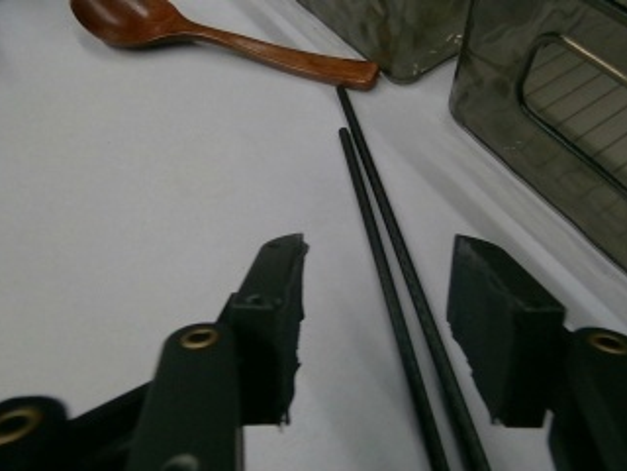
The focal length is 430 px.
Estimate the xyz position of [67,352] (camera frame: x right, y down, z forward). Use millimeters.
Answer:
(-92, 44, 163)

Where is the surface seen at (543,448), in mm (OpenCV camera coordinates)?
(69, 64, 123)

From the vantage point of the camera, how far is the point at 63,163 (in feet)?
0.69

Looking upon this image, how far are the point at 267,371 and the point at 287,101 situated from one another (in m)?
0.17

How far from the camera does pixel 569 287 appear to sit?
14.8 centimetres

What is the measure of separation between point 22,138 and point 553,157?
247 millimetres

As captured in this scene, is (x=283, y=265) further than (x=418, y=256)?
No

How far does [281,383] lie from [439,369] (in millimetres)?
83

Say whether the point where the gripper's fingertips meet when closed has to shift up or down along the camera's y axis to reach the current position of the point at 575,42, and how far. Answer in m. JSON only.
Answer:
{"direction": "up", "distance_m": 0.061}

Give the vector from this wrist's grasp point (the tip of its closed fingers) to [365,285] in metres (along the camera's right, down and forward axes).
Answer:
(0.005, 0.012, 0.047)

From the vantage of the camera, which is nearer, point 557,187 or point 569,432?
point 569,432

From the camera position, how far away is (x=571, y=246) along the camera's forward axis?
6.11 inches

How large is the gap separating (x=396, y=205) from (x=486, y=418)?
0.09m

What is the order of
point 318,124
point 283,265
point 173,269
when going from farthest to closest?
point 318,124 > point 173,269 > point 283,265

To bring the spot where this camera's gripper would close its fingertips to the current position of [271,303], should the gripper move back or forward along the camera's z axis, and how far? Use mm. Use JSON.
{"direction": "back", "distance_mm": 41}

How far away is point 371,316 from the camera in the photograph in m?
0.15

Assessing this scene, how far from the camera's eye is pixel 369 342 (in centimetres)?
14.9

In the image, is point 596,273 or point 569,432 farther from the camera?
point 596,273

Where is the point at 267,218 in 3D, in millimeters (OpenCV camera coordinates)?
(-19, -7, 179)

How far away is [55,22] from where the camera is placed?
27.1 cm

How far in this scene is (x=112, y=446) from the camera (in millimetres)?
64

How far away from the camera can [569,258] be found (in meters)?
0.15

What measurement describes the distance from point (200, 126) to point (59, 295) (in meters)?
0.10

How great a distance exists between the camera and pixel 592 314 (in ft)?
0.47

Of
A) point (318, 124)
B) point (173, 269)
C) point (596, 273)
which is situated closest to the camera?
point (596, 273)

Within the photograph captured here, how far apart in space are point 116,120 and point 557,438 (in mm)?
227

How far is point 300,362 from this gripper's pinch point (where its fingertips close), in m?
0.06
